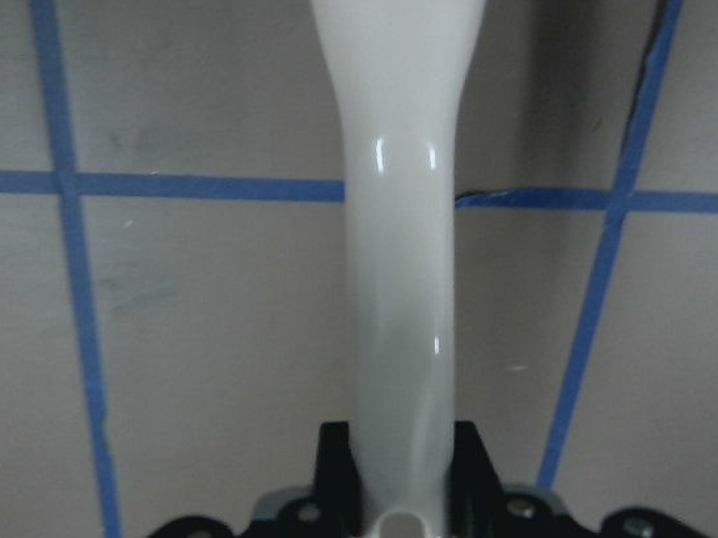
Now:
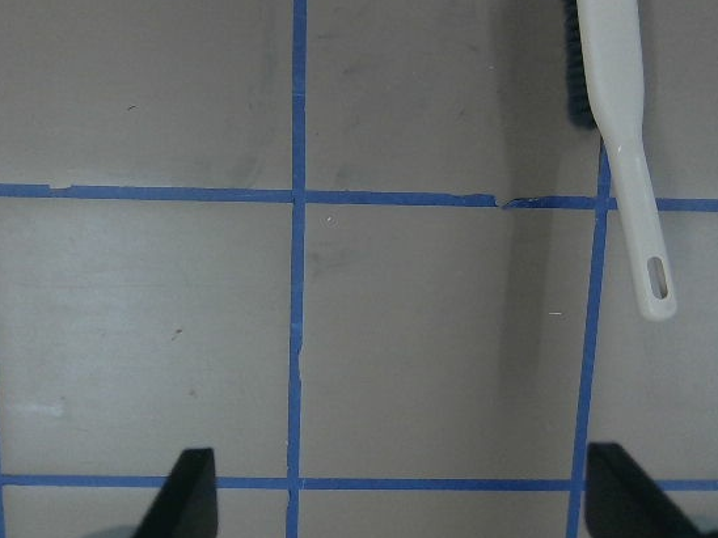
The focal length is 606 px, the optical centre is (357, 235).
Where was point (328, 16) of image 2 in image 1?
out of view
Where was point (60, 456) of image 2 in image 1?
out of view
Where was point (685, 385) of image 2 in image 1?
[700, 453]
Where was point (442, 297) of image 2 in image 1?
[335, 343]
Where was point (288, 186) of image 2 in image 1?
[45, 165]
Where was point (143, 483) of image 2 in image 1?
out of view
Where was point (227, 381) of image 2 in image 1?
[1, 454]
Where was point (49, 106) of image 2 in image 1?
out of view
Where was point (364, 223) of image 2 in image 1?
[194, 229]
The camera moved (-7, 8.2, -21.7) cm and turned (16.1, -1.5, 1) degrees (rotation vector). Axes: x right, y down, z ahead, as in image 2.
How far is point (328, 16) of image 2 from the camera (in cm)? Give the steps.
Match in image 1: out of view, so can't triangulate
Depth by eye ≈ 45.2 cm
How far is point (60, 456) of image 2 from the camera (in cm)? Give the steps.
Match in image 1: out of view, so can't triangulate
Depth by eye ≈ 49.7 cm
